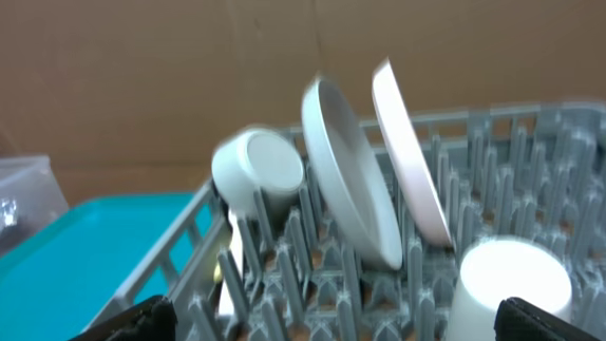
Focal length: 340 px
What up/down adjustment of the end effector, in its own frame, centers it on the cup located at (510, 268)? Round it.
5 cm down.
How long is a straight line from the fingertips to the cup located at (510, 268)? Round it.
Approximately 14 cm.
